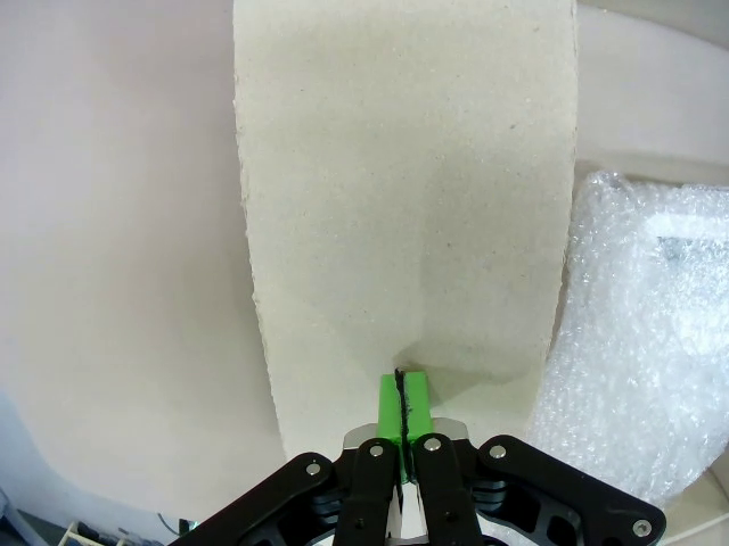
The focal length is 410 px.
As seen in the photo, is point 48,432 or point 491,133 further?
point 48,432

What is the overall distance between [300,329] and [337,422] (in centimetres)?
4.5

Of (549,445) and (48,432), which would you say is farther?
(48,432)

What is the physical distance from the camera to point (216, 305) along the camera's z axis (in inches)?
10.16

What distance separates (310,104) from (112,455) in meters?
0.405

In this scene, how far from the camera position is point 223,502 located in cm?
34.8

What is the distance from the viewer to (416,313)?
14.0cm

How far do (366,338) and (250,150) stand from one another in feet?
0.248

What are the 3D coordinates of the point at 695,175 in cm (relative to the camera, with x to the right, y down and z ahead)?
(21.1, -6.5, 19.6)

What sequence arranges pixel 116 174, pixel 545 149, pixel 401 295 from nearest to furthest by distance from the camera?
pixel 545 149
pixel 401 295
pixel 116 174

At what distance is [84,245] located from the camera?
9.76 inches

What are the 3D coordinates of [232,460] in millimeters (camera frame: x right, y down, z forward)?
(-112, 156, 318)

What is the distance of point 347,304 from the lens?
0.463ft

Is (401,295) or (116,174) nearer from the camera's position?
(401,295)

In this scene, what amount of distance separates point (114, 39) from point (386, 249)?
220mm

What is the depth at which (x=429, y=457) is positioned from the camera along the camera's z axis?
0.097m

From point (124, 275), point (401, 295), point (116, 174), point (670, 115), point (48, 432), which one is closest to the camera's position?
point (401, 295)

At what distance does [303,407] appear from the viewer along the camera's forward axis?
16.0 centimetres

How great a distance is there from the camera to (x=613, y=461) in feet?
0.900

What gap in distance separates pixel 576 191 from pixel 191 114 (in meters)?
0.223

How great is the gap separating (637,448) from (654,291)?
0.483 ft

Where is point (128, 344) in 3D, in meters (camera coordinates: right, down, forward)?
(-0.180, 0.050, 0.279)

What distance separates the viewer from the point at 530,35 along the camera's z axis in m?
0.101
